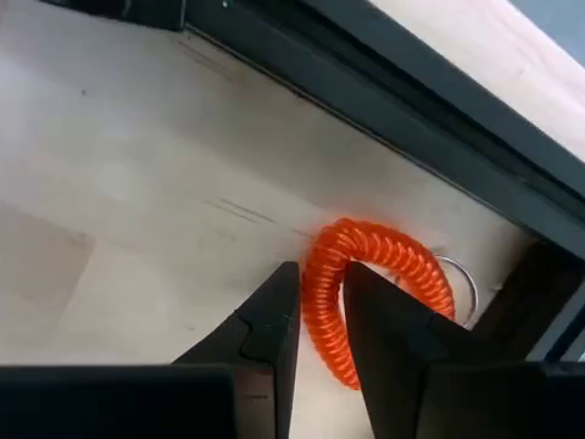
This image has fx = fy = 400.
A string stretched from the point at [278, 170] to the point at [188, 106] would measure 2.7 cm.
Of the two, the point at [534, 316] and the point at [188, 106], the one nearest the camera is the point at [188, 106].
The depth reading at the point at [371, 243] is 11.0 cm.
